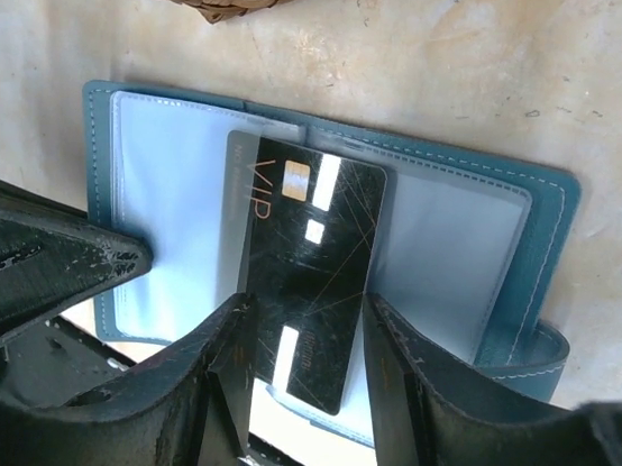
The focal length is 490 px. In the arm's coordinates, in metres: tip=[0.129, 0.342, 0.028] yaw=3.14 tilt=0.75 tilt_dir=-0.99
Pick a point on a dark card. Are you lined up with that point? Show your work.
Dark card: pixel (314, 190)
Spot straight below the gripper: (314, 297)
Error right in the image ≈ 0.000 m
Error up in the image ≈ 0.034 m
Image right, in the arm's axes = (cos(yaw), sin(yaw)) = (cos(3.14), sin(3.14)) = (-1.000, 0.002)
Image up, in the arm's axes = (-sin(yaw), cos(yaw)) = (-0.002, -1.000)
Move = error right × image right + error up × image up = 0.000 × (-1.000, 0.002) + 0.034 × (-0.002, -1.000) = (0.000, -0.034) m
New position = tip + move = (0.129, 0.342) + (0.000, -0.034) = (0.129, 0.308) m
Distance to move = √(0.000² + (-0.034)²) = 0.034 m
Lined up (within 0.02 m)? 0.034 ≥ 0.02, so no
